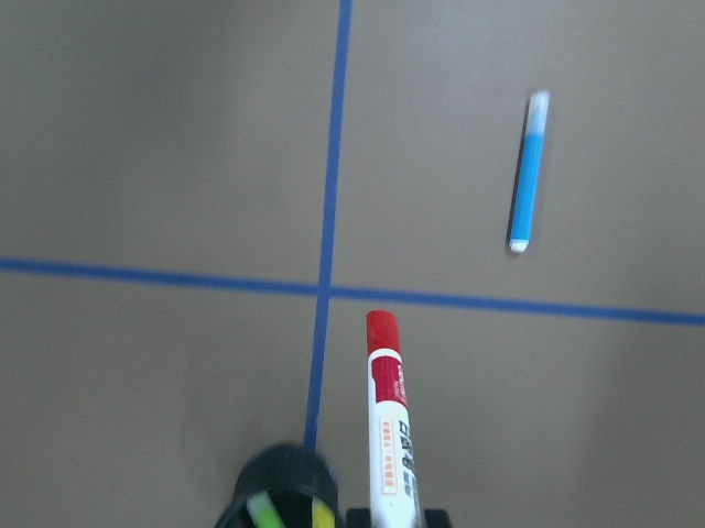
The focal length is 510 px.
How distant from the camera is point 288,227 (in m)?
0.422

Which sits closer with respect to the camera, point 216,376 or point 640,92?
point 216,376

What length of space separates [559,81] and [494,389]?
276 millimetres

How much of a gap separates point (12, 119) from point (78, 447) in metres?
0.268

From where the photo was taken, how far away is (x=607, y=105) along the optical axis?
0.451 meters

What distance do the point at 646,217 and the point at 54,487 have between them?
21.33 inches

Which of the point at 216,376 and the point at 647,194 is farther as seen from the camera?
the point at 647,194

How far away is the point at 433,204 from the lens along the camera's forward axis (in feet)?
1.423

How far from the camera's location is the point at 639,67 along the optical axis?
45.5 centimetres

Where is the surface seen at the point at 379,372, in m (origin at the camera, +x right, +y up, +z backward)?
(0.011, -0.044, -0.205)

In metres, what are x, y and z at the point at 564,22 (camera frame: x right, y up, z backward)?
(0.188, 0.213, -0.450)

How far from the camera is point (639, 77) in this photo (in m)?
0.454

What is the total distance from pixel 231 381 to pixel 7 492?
0.192m

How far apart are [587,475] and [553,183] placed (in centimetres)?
25.4

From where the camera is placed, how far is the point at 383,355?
213mm

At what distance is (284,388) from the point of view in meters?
0.416

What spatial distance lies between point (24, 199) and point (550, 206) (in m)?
0.436

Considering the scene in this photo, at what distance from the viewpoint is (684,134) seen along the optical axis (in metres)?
0.456

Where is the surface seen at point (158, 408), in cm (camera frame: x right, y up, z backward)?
(-15.6, -11.7, -40.7)

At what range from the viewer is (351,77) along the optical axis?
17.03 inches
